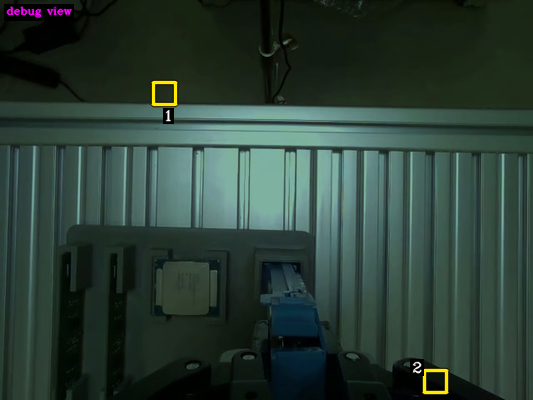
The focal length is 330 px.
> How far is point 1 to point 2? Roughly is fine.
~119 cm.
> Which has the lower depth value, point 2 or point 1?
Point 2.
